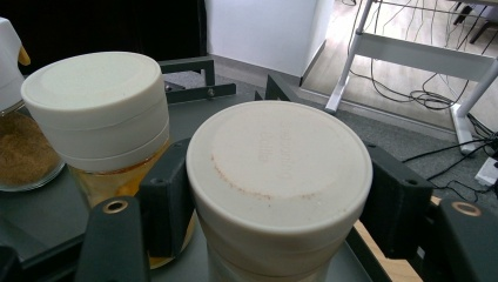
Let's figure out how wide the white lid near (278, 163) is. approx. 54 mm
